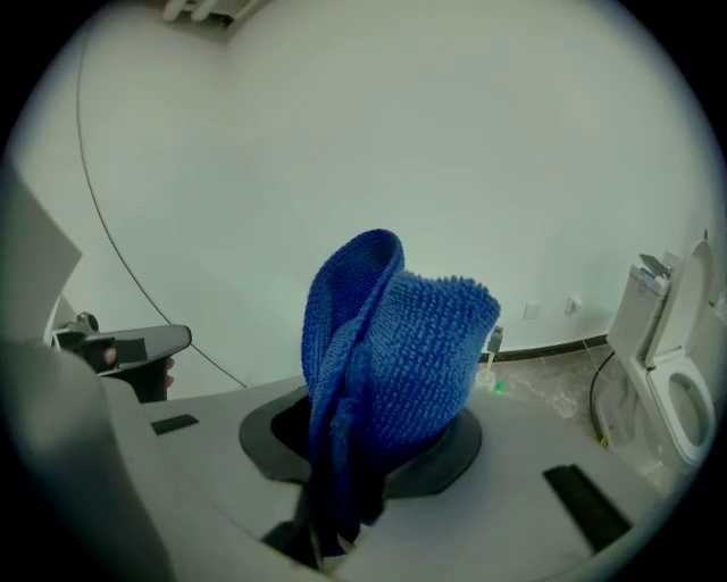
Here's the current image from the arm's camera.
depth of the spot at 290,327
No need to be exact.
Approximately 98 cm.
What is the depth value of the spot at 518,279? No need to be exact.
Approximately 61 cm.
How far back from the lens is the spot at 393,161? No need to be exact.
Approximately 56 cm.
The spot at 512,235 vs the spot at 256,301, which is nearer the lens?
The spot at 512,235.
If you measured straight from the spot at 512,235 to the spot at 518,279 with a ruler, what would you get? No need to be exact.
Approximately 20 cm.
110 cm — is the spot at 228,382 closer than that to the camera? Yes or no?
Yes.
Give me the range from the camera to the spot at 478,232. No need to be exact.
Approximately 59 cm.
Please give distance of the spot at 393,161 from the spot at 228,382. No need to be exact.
Approximately 116 cm.
